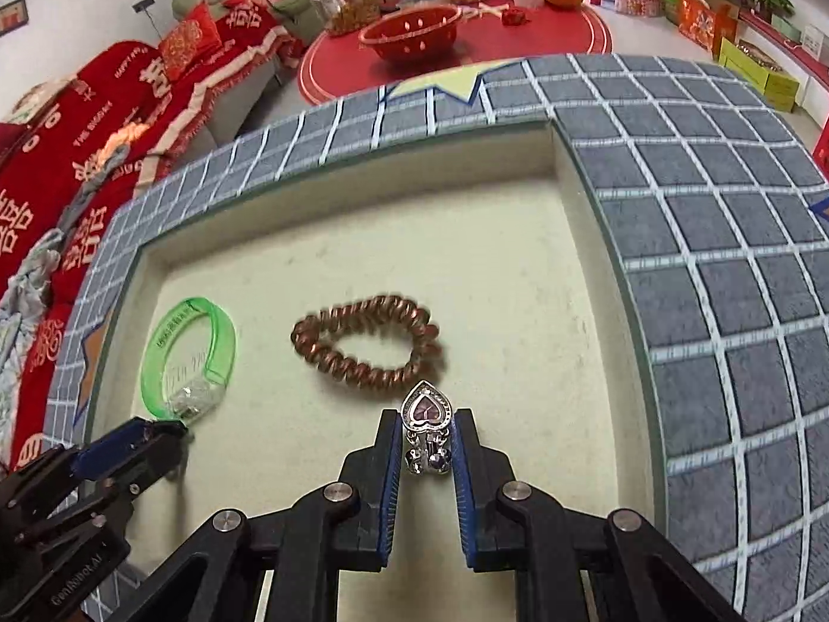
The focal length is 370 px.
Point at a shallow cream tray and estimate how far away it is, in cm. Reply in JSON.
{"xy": [577, 163], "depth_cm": 13.0}
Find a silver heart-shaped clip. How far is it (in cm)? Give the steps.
Pixel: (428, 418)
Edge pixels: (426, 382), (426, 473)
Span in the image = 473 - 382 = 91 px
True span ~ 3.3 cm
Depth = focal length * true span / span in the image = 370 * 3.3 / 91 = 13.4 cm
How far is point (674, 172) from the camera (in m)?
0.15
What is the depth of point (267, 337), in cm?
17.4
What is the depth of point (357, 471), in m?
0.09
